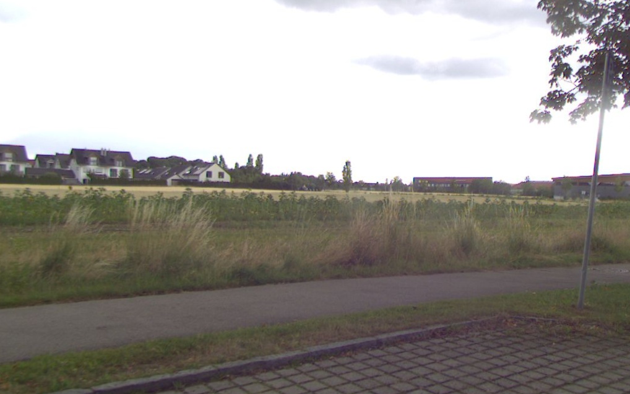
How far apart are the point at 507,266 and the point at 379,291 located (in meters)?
4.50

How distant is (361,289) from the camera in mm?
7909

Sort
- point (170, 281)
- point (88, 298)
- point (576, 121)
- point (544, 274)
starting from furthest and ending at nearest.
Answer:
point (544, 274) → point (576, 121) → point (170, 281) → point (88, 298)

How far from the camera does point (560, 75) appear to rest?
9.62 meters

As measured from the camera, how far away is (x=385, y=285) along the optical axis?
328 inches

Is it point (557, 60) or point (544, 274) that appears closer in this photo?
point (557, 60)

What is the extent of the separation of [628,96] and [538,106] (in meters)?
1.36

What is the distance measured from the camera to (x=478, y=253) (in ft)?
40.5

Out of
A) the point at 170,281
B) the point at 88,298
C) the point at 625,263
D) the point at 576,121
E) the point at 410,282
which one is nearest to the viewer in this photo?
the point at 88,298

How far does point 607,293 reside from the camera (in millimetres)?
7736

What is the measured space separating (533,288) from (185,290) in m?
4.55

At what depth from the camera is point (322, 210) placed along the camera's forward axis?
31.4m

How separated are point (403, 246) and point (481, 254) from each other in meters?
2.30

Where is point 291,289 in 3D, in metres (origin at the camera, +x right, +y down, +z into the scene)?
(-0.30, 1.16, 8.07)

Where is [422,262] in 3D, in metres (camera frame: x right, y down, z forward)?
(1.90, 1.12, 10.69)

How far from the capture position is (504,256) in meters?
12.1

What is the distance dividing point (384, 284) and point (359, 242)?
6.50 ft

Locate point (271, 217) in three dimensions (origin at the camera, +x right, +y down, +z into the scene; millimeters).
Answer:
(-1663, 754, 24255)

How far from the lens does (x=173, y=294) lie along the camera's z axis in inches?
297

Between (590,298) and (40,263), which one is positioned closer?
(590,298)

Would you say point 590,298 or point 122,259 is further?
point 122,259

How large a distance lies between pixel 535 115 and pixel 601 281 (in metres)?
2.63

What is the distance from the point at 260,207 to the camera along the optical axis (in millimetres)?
29208
